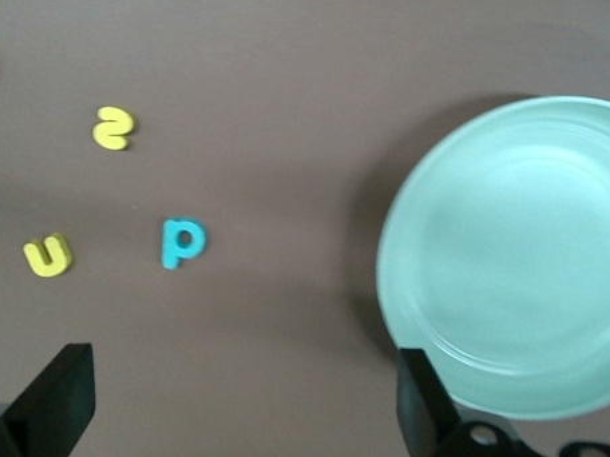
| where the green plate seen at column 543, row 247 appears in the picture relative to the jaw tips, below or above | Above |
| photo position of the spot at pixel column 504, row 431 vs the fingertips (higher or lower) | Lower |
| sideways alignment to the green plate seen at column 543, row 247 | Right 173 mm |
